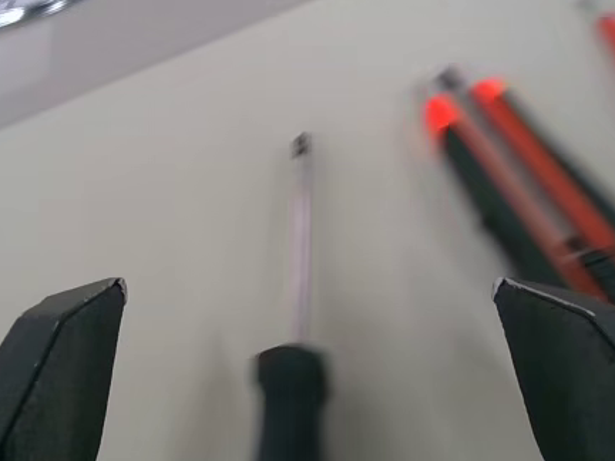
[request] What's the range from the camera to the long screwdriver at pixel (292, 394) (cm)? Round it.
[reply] 14
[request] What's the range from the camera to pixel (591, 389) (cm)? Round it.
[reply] 8
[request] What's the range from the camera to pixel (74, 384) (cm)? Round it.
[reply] 7
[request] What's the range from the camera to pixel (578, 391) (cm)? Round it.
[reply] 8
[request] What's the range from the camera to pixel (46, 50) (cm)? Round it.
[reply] 31
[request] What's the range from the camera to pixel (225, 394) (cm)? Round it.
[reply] 16
